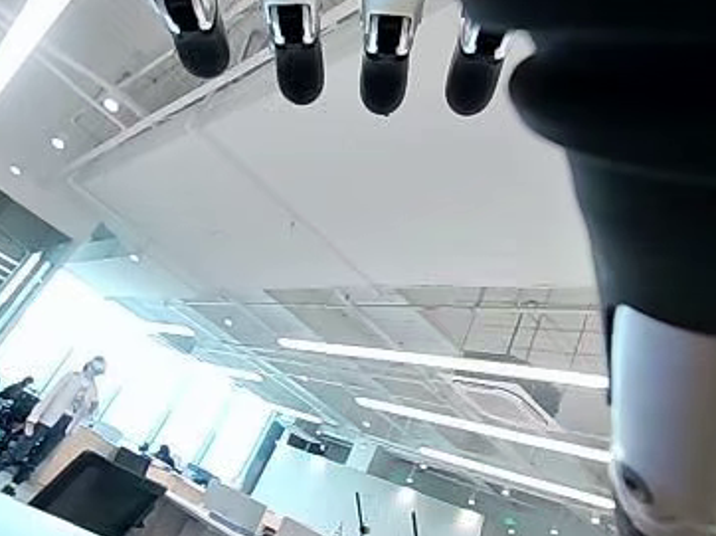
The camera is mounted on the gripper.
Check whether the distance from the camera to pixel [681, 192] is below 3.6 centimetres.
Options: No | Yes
No
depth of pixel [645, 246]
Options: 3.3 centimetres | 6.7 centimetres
6.7 centimetres
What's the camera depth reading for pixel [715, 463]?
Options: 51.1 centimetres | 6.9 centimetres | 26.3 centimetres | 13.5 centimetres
6.9 centimetres
